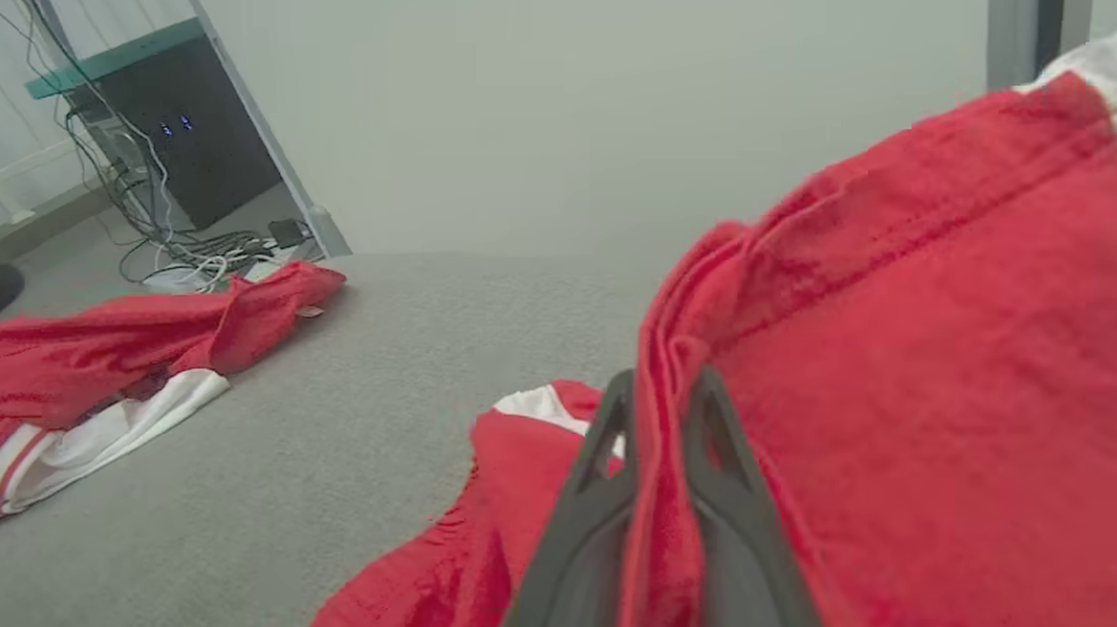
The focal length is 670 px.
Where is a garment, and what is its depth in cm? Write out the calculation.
Pixel: (55, 391)
Endpoints: (68, 319), (138, 446)
Size in the image = √((138 − 68)² + (446 − 319)²) = 145 px
True size ≈ 8.2 cm
Depth = focal length × true size ÷ size in the image = 670 × 8.2 ÷ 145 = 37.9 cm
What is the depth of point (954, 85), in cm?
54.8
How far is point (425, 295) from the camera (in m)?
0.444
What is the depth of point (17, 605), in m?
0.285
